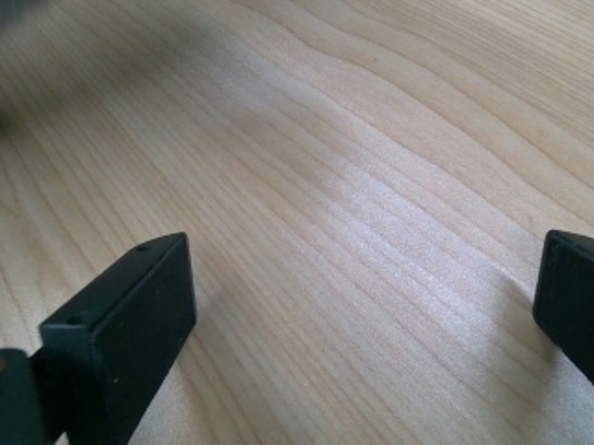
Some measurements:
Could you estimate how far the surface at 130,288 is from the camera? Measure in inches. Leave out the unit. 2.6
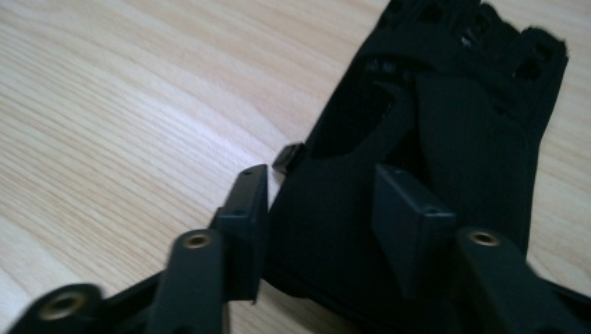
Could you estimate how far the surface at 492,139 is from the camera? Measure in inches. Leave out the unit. 5.2
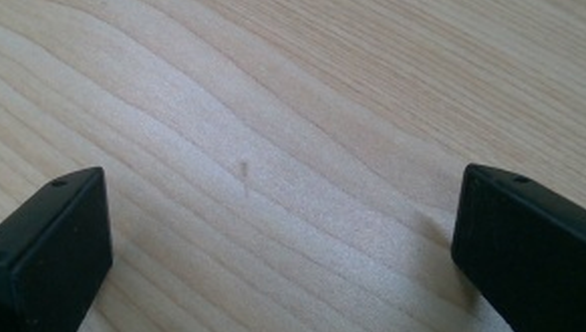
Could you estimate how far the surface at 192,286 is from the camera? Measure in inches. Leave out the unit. 3.8
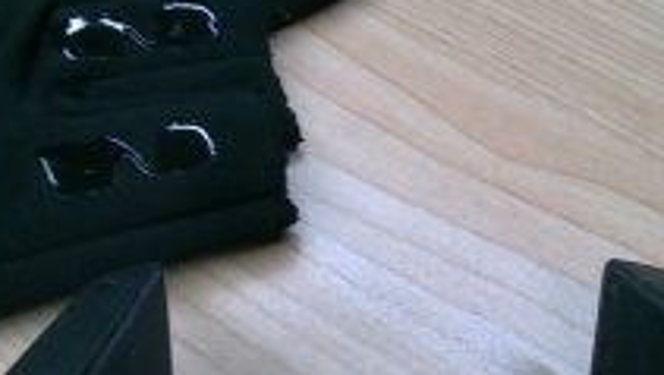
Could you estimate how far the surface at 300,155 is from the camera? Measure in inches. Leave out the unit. 5.4
